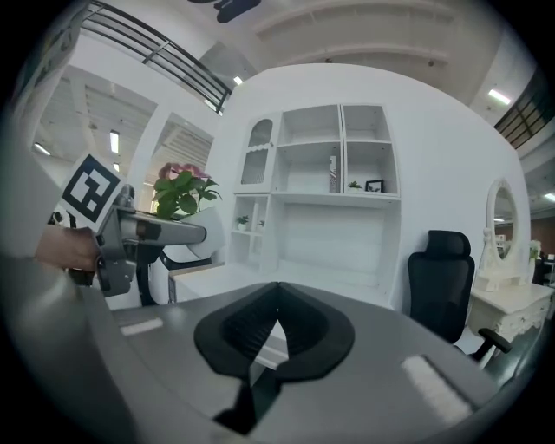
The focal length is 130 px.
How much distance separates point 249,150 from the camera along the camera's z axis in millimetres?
860

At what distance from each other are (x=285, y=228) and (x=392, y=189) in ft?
2.449

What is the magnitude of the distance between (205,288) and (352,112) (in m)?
1.305

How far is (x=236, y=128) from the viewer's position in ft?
4.670

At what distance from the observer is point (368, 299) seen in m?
0.515

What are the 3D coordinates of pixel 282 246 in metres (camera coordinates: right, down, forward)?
(0.025, 0.210, 1.000)

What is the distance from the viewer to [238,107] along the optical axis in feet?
4.912

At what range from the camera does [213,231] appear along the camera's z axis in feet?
0.592

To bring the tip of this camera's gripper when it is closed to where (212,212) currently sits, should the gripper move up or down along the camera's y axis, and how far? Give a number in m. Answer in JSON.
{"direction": "up", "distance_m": 0.064}

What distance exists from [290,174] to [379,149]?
63.6cm

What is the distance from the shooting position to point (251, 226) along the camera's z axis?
1045 mm

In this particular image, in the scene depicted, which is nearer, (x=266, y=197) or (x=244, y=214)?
(x=266, y=197)

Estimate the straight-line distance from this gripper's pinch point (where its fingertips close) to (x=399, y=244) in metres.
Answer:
0.687

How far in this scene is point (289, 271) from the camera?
895mm

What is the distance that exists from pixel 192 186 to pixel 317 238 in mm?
858

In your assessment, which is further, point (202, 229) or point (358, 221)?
point (358, 221)

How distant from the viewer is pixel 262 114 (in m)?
1.222

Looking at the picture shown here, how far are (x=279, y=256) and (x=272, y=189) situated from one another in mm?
508

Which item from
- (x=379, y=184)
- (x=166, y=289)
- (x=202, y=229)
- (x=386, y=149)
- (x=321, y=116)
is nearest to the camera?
(x=202, y=229)

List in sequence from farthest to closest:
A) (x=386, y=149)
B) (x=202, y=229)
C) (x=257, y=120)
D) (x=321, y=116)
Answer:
(x=257, y=120) > (x=321, y=116) > (x=386, y=149) > (x=202, y=229)

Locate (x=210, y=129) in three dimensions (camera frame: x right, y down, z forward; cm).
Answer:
(-108.1, -141.7, 168.5)

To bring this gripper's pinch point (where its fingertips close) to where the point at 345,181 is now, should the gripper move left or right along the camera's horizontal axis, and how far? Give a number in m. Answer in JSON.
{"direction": "right", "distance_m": 0.343}

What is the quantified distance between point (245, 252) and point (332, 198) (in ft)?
2.480

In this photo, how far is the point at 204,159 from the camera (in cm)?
216.6

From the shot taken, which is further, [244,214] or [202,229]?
[244,214]

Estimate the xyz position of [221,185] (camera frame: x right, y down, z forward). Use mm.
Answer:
(-655, -394, 1400)

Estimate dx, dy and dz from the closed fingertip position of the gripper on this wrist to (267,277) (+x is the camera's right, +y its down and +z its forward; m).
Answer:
(-0.062, 0.296, 0.637)
